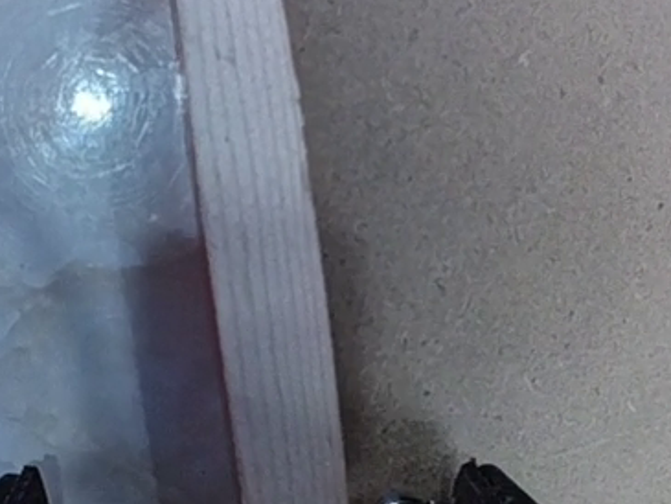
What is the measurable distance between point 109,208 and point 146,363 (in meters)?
0.026

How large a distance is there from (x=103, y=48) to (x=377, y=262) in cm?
5.8

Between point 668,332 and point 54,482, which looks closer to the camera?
point 54,482

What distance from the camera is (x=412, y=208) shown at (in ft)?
0.348

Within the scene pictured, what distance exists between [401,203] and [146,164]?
4.2 centimetres

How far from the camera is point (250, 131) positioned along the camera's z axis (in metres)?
0.090

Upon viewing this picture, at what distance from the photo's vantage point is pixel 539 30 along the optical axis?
11.0cm

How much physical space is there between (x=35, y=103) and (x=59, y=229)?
0.021 m

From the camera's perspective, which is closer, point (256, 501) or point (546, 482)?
point (256, 501)

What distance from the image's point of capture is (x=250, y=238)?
90mm

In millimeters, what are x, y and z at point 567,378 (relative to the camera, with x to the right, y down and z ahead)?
(43, 24, 116)

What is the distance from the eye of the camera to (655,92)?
0.117 metres

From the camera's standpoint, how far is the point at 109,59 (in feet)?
0.327

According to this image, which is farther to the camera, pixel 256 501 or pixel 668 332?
pixel 668 332

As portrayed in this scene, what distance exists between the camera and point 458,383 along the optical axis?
110mm

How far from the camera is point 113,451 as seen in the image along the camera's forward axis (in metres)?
0.103

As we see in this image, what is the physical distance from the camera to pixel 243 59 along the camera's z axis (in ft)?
0.291

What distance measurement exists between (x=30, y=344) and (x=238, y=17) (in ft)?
0.206

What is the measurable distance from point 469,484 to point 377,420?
20 mm

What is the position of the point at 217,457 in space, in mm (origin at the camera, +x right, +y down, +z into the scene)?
(-19, 36, 108)

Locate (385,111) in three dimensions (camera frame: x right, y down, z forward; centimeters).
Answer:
(0.8, -2.3, 10.4)
